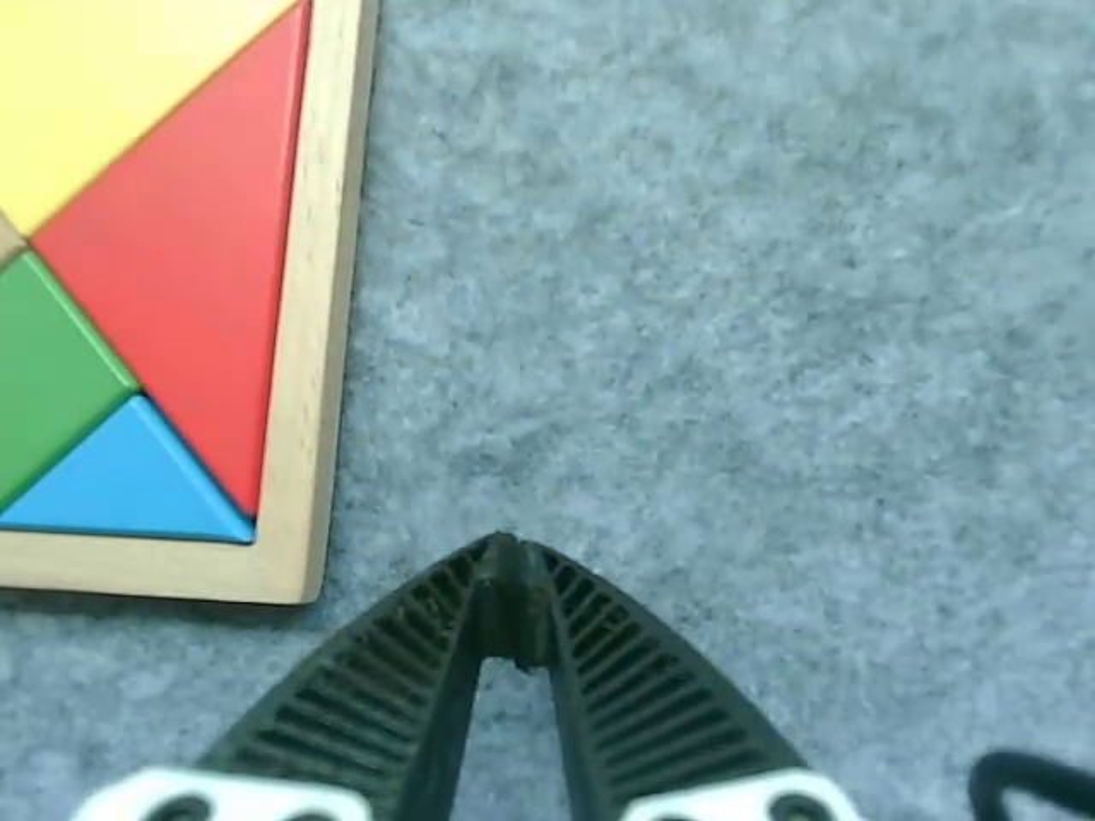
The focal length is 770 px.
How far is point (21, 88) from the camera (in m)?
0.148
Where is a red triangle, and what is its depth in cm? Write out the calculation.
Pixel: (168, 247)
Endpoints: (38, 232), (283, 258)
Size in the image = √((283 − 38)² + (258 − 232)²) = 246 px
True size ≈ 4.7 cm
Depth = focal length × true size / size in the image = 770 × 4.7 / 246 = 14.7 cm
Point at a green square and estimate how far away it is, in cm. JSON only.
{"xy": [62, 377], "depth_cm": 13.9}
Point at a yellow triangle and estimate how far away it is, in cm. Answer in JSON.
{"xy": [93, 69], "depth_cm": 14.7}
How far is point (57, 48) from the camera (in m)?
0.149
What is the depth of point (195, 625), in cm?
13.9
